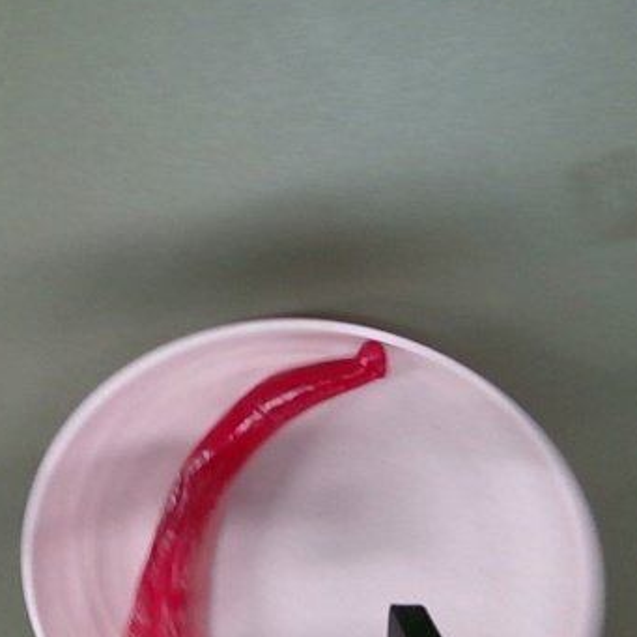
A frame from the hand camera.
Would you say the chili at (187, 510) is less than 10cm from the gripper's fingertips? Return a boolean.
True
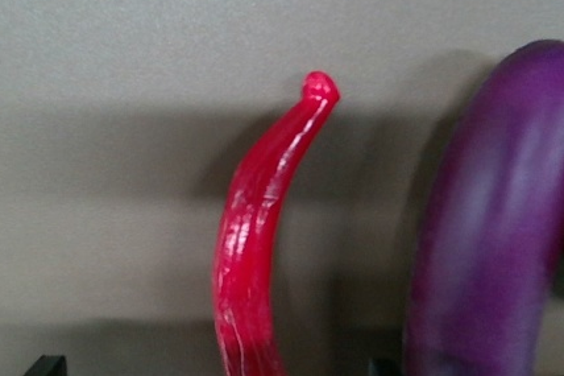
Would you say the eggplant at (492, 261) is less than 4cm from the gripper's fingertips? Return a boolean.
False
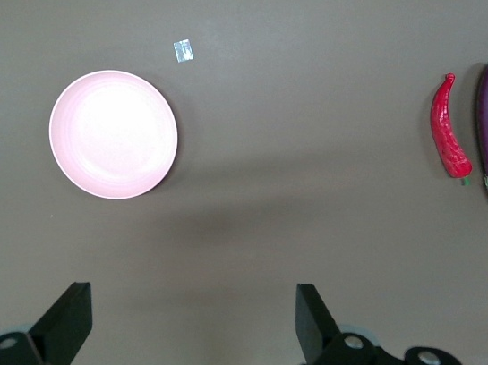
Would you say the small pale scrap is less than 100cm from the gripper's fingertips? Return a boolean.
True
